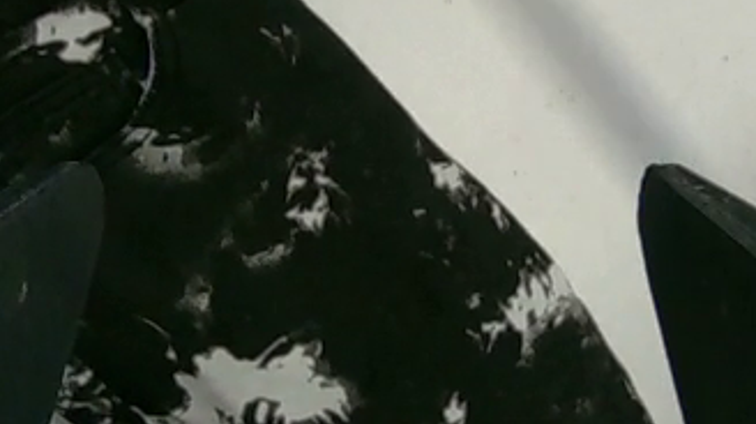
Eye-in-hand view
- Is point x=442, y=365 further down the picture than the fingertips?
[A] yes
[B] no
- A
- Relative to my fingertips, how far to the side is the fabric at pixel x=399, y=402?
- Right 0.2 inches
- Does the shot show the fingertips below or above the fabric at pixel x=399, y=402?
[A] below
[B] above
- B
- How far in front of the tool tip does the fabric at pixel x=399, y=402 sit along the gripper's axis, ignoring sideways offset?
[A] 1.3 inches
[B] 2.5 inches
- B
